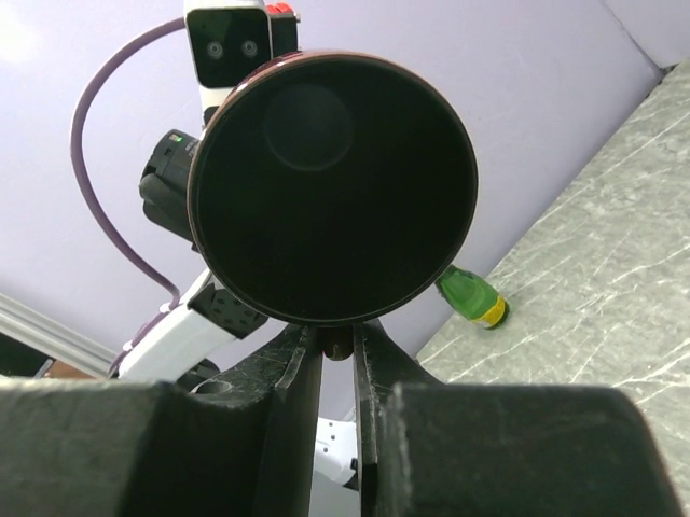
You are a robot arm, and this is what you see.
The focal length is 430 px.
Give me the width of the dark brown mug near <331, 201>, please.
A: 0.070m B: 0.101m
A
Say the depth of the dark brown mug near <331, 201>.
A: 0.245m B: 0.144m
B
